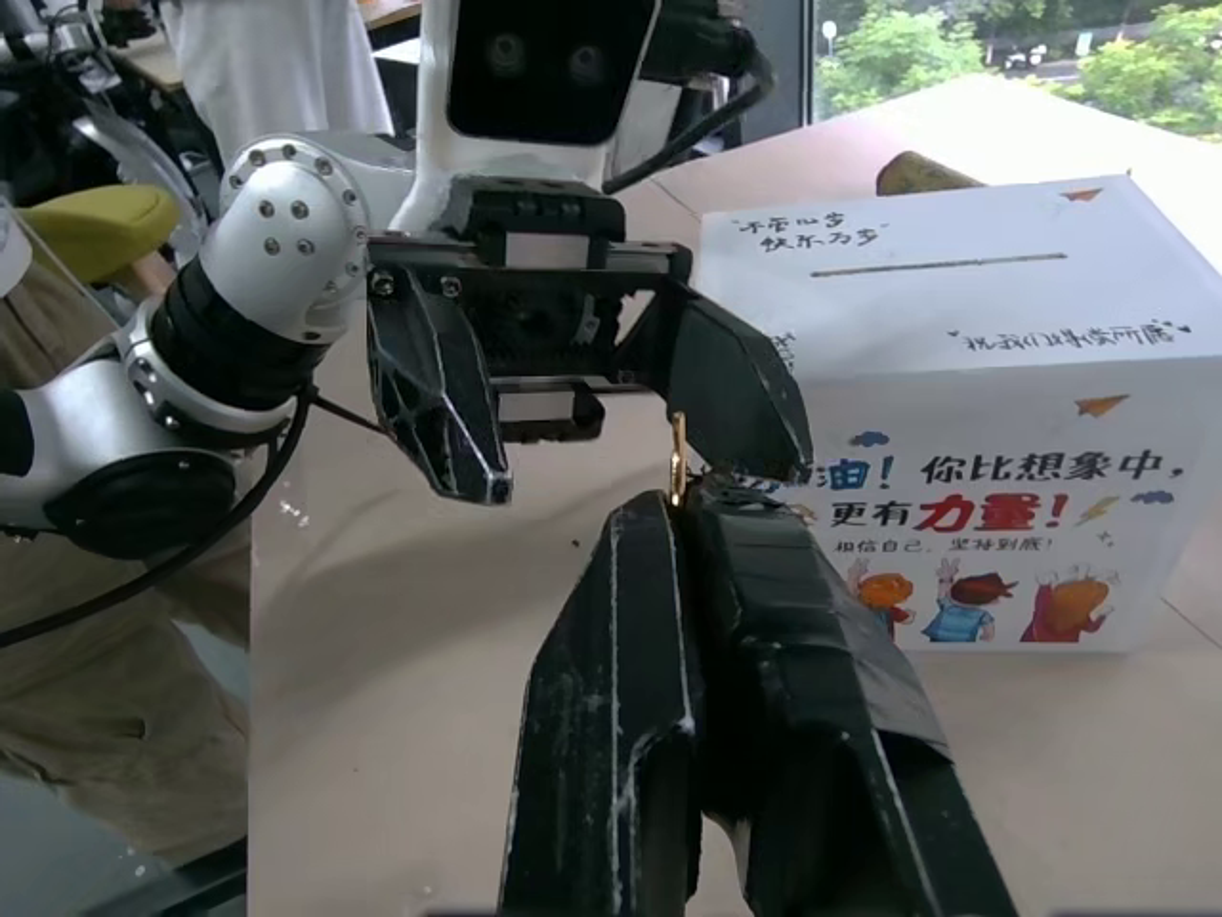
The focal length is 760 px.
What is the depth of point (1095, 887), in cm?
25.2
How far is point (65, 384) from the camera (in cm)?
27.6
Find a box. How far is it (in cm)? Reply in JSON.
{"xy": [1003, 352], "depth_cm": 23.6}
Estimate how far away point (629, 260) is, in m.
0.181
